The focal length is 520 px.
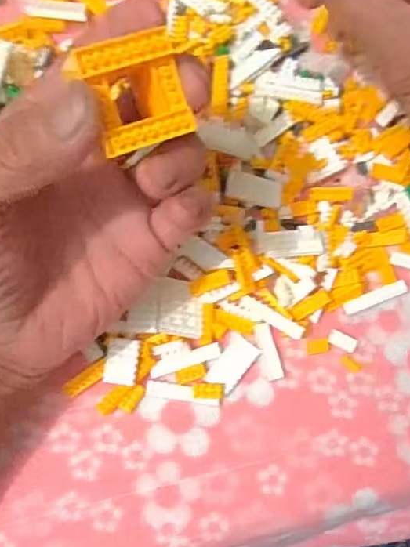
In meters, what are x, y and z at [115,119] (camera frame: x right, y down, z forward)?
(-0.029, -0.049, 0.187)

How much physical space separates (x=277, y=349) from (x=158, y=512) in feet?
0.359

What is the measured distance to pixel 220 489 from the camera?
262mm

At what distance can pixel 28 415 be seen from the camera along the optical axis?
10.61 inches

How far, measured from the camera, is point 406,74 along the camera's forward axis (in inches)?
10.07

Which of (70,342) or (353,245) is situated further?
(353,245)

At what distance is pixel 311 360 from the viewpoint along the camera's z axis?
0.941 ft

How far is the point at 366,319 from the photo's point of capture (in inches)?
11.75

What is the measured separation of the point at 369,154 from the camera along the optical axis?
12.80 inches

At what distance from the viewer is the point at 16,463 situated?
0.262m

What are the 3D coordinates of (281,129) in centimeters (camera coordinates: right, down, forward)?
(4.5, -8.0, 31.9)

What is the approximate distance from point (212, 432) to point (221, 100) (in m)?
0.193

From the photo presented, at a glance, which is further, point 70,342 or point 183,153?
point 70,342

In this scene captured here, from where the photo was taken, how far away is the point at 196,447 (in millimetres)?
269

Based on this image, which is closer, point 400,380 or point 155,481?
point 155,481

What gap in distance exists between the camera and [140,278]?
241 mm

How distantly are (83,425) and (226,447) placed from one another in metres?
0.078

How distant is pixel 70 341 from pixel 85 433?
0.067 m

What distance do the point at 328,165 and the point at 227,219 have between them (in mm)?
68

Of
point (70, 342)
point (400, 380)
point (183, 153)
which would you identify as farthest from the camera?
point (400, 380)

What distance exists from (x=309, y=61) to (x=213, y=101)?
68mm

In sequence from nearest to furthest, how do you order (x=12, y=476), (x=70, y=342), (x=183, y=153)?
1. (x=183, y=153)
2. (x=70, y=342)
3. (x=12, y=476)

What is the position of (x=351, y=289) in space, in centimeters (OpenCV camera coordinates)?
(8.4, 1.1, 29.3)
